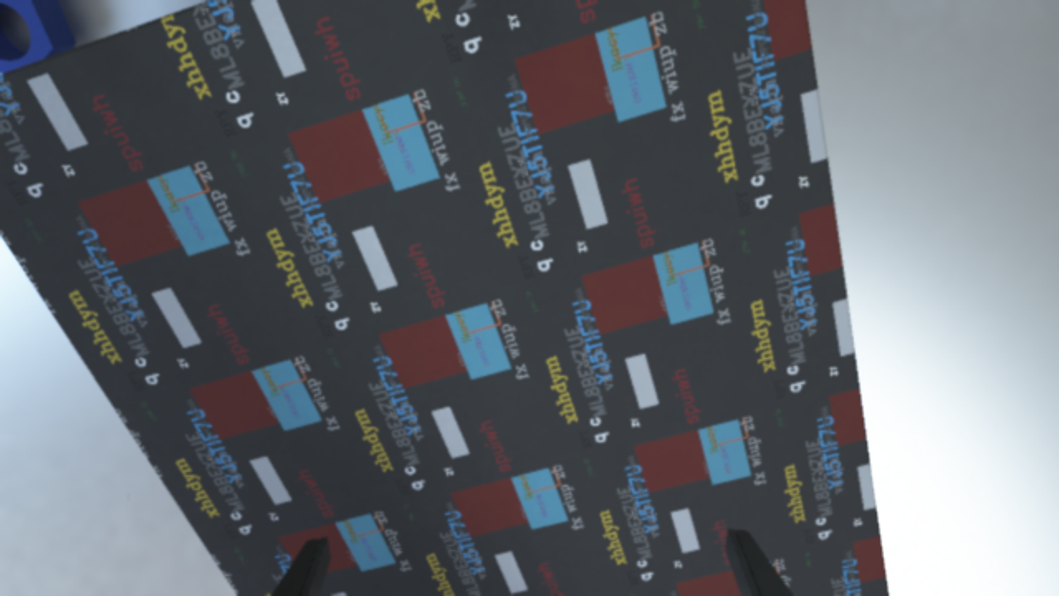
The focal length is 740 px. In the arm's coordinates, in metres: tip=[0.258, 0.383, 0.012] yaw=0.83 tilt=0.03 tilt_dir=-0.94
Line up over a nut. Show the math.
Nut: pixel (43, 32)
Where the gripper would land: (526, 364)
Error right in the image ≈ -0.145 m
Error up in the image ≈ 0.079 m
Image right, in the arm's axes = (cos(yaw), sin(yaw)) = (cos(0.83), sin(0.83)) = (0.675, 0.738)
Image up, in the arm's axes = (-sin(yaw), cos(yaw)) = (-0.738, 0.675)
Move = error right * image right + error up * image up = -0.145 * (0.675, 0.738) + 0.079 * (-0.738, 0.675) = (-0.156, -0.054) m
Target = tip + move = (0.258, 0.383) + (-0.156, -0.054) = (0.102, 0.329) m
Length of the move = sqrt((-0.156)^2 + (-0.054)^2) = 0.165 m
Lined up before the move (within 0.02 m)? 0.165 >= 0.02, so no
